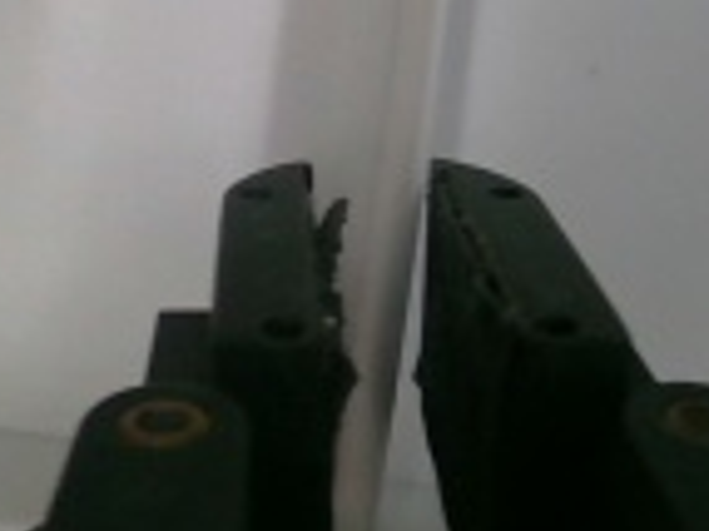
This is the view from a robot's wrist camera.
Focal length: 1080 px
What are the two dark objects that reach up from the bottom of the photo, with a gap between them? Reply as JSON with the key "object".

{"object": "gripper fingers"}

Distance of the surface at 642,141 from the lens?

About 131 millimeters

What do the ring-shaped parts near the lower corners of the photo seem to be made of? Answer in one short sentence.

They seem to be made of a brass-like metal.

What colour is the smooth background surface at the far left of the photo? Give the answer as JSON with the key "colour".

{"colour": "white"}

